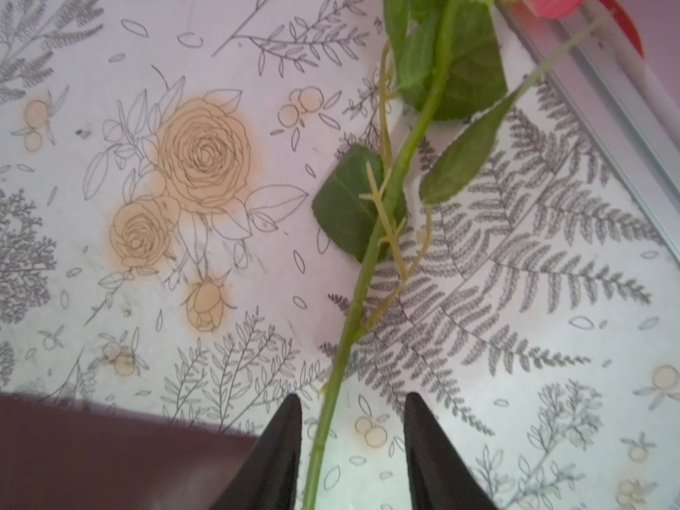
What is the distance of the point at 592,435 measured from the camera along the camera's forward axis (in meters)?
0.10

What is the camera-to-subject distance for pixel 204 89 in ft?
0.38

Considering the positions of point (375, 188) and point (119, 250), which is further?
point (119, 250)

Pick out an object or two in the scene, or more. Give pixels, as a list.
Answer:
- separate pink flower [554, 6]

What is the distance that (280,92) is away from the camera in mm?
112

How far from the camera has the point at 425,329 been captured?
0.11 meters

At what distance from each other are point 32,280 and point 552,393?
0.22 meters

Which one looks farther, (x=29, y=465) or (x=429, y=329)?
(x=29, y=465)

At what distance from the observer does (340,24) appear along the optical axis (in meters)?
0.11

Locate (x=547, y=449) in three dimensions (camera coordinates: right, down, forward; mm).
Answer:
(78, 68, 105)

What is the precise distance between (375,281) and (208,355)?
2.97 inches

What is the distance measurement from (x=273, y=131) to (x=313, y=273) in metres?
0.06

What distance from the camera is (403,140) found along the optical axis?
0.348 feet

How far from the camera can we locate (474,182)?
103 millimetres

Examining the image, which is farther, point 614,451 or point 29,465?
point 29,465

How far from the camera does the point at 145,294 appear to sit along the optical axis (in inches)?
4.94

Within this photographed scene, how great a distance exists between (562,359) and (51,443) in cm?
21.5

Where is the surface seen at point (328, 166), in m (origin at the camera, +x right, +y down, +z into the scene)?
(-0.004, -0.032, 0.111)
